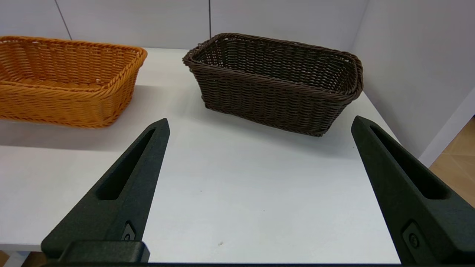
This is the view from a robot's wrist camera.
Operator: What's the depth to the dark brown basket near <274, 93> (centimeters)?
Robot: Looks like 36.3 cm.
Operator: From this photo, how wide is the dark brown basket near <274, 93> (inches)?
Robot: It measures about 10.3 in.
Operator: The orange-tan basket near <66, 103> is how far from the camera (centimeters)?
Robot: About 36.6 cm from the camera.
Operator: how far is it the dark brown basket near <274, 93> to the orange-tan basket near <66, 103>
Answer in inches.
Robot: That's roughly 12.6 in.
